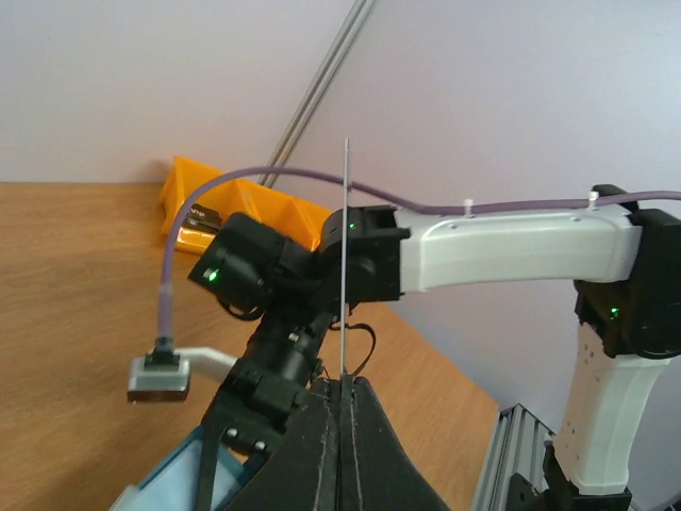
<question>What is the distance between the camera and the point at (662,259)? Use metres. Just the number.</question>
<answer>0.293</answer>
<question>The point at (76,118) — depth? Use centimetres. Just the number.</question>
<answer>55.3</answer>
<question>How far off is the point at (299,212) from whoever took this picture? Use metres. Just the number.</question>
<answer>0.782</answer>
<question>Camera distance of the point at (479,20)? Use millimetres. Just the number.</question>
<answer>741</answer>
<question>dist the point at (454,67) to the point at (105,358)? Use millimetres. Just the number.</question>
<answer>733</answer>
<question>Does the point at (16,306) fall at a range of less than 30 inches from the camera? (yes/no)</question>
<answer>yes</answer>
